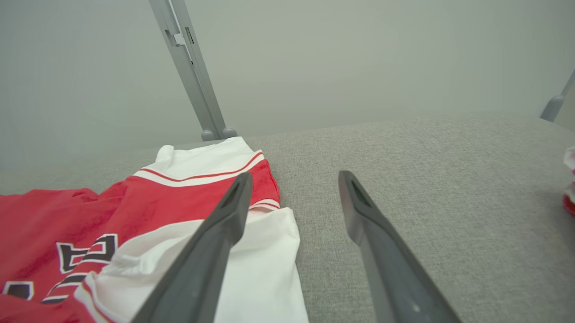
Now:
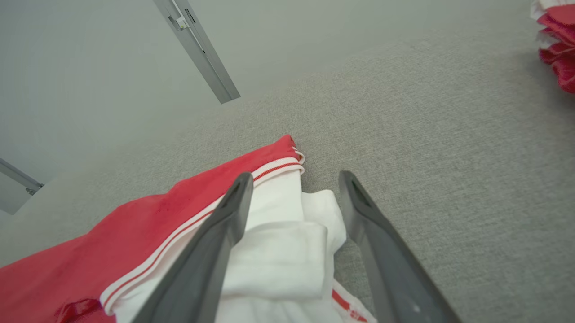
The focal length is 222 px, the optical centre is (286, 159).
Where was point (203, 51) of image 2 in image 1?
[195, 73]
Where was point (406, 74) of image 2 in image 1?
[416, 181]
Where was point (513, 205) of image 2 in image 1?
out of view
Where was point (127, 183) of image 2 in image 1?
hidden
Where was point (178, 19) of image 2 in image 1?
[175, 34]
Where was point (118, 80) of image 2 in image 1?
[93, 80]
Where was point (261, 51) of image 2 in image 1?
[258, 88]
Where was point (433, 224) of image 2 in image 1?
out of view
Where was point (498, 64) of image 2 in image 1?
[519, 201]
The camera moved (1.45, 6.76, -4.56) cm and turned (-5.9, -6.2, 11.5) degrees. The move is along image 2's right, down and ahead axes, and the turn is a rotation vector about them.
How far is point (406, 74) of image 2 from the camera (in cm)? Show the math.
Match in image 1: (416, 181)
Lens distortion: small
Without the rotation = (416, 181) rotated by (5.9, 6.2, -11.5) degrees = (450, 128)
Parallax in y = 128 - 74 = 54 px
Pixels from centre = 128 - 159 = -31 px
Depth = (focal length * move down - pixels from centre * move ahead) / parallax = (222 * 6.76 - (-31) * (-4.56)) / 54 = (1500.72 - 141.36) / 54 = 1359.36 / 54 = 25.2 cm
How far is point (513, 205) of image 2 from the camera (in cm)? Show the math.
Match in image 1: out of view, so can't triangulate
Depth by eye: about 12.4 cm
